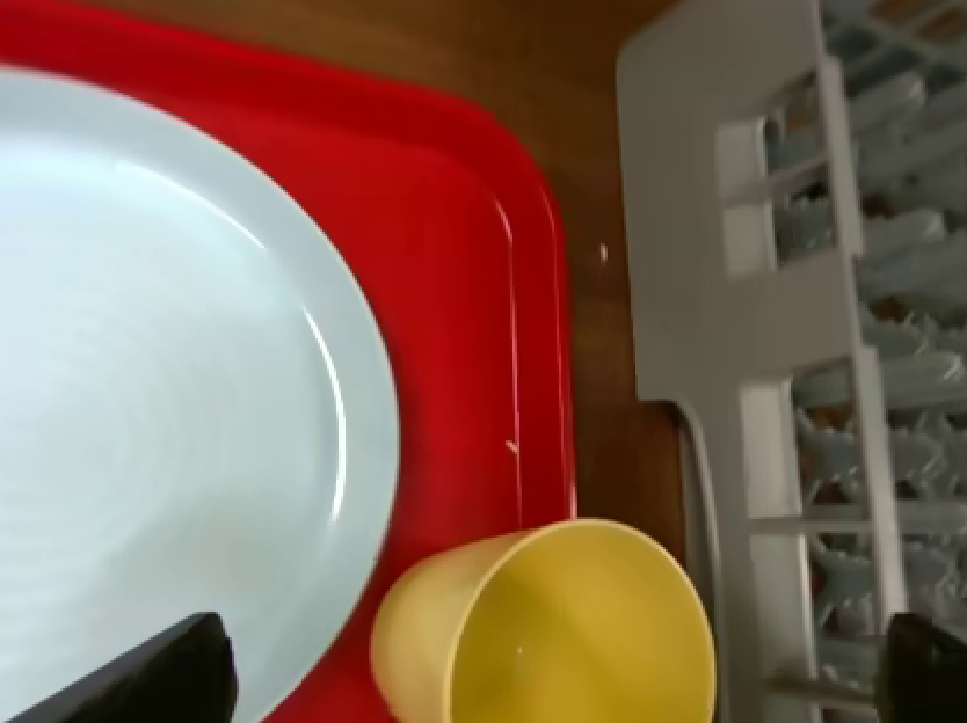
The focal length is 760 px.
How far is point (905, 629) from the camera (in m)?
0.090
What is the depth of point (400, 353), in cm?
25.2
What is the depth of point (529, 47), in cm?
30.2
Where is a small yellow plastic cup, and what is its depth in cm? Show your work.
Location: (543, 654)
Endpoints: (372, 660), (713, 660)
Size in the image = 713 − 372 = 341 px
Actual size ≈ 9.7 cm
Distance from the camera = focal length × actual size ÷ size in the image = 760 × 9.7 ÷ 341 = 21.6 cm
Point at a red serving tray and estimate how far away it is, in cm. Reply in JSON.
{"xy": [393, 161], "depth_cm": 26.2}
